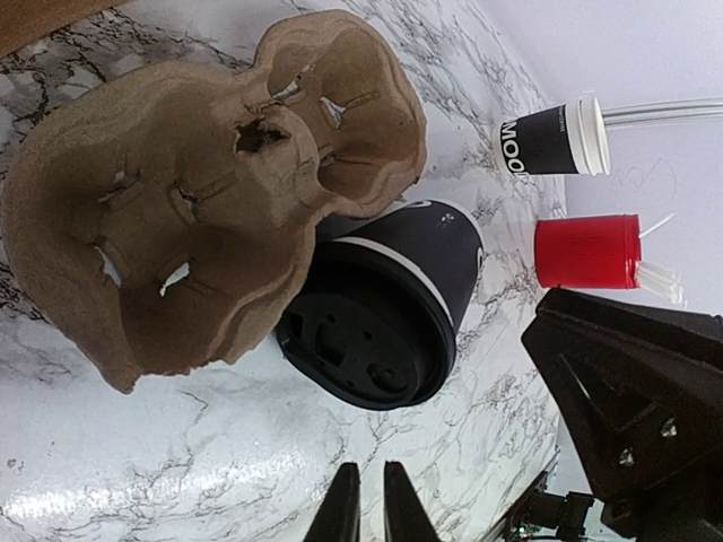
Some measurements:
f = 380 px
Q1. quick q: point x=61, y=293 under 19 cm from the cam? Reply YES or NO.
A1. YES.

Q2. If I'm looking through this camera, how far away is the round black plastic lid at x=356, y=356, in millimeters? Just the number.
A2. 168

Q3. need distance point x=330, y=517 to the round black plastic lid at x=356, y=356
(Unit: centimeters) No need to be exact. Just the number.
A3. 10

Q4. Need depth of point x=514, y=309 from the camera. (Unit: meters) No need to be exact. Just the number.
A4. 0.45

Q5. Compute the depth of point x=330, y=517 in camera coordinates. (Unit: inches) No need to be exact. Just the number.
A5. 3

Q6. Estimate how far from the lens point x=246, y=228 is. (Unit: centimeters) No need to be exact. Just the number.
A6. 16

